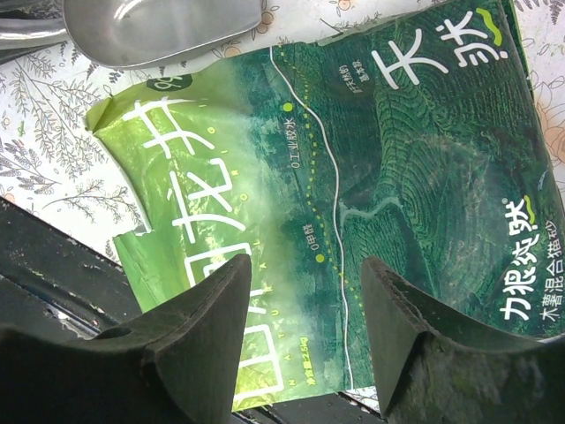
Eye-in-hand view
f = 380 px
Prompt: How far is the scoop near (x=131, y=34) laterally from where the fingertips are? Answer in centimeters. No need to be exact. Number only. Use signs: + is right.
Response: -14

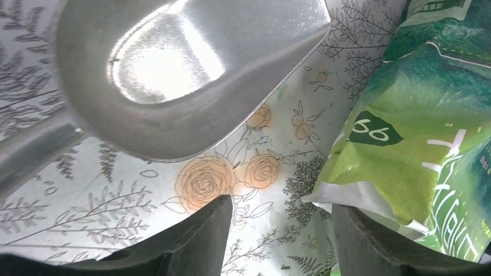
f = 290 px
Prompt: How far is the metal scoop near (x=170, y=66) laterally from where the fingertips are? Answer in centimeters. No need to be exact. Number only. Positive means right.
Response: -6

